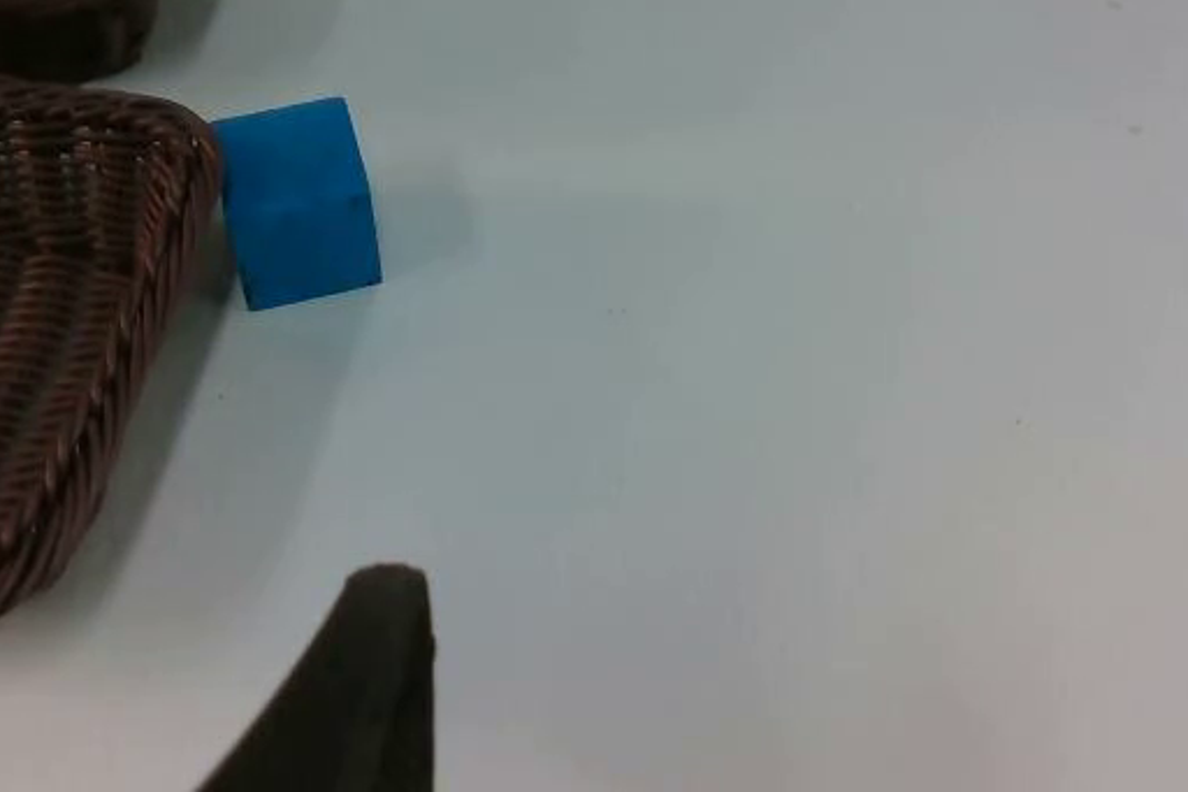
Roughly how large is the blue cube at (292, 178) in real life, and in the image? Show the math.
Real size ≈ 6.6 cm
Endpoints: (279, 110), (315, 295)
Size in the image = sqrt((315 - 279)^2 + (295 - 110)^2) = 188 px
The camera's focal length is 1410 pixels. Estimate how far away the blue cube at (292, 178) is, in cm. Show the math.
Distance = focal length * real size / size in the image = 1410 * 6.6 / 188 = 49.5 cm
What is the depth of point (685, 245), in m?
0.514
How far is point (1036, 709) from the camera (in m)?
0.398
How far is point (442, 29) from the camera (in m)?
0.596
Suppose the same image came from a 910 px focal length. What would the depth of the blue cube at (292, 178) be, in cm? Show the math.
Distance = focal length * real size / size in the image = 910 * 6.6 / 188 = 31.9 cm
